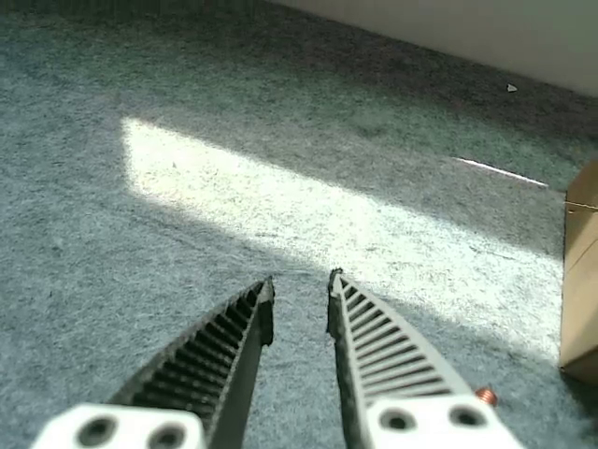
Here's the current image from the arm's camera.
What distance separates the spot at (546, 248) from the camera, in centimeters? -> 26.7 cm
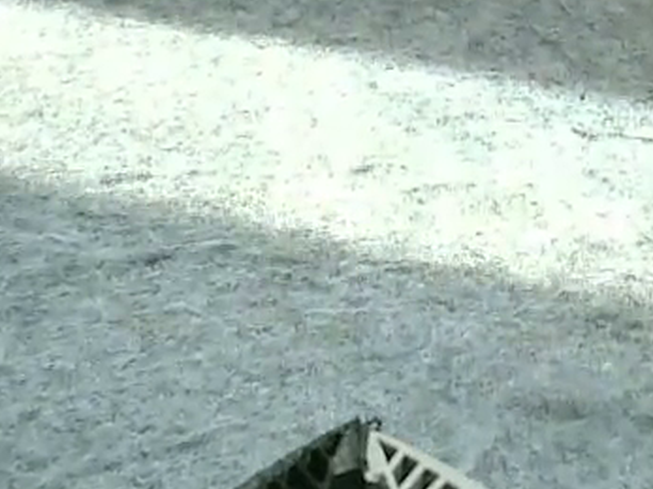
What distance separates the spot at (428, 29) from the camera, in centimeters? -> 26.6 cm
